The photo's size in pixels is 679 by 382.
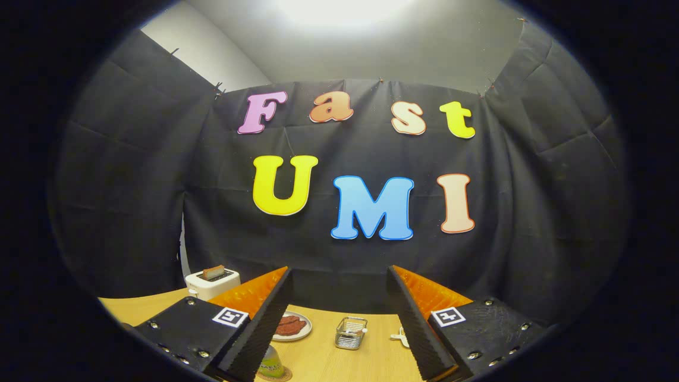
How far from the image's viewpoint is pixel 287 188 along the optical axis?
0.811 meters

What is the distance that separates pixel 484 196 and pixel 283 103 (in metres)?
1.144

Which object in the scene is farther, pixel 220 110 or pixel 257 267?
pixel 220 110

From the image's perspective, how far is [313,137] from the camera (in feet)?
2.827

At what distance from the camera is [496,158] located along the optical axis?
0.697m

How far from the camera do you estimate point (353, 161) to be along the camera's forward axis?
80.7 centimetres

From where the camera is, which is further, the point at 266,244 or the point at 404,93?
the point at 404,93

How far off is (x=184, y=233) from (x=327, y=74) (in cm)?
241.1

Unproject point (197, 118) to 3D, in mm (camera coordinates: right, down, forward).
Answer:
(-935, -557, 949)

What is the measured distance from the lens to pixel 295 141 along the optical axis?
86.8 centimetres

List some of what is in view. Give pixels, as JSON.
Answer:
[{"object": "cup", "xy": [271, 363]}]

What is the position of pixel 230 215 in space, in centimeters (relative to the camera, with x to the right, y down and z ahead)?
(-51.3, 12.9, 81.6)

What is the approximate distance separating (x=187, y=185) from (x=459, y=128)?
5.026ft

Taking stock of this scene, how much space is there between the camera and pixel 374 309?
0.643m

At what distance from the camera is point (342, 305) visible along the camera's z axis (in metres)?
0.665

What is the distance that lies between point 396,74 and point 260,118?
70.74 inches

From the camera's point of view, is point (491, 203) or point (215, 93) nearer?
point (491, 203)

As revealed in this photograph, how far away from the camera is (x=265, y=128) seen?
0.917 metres
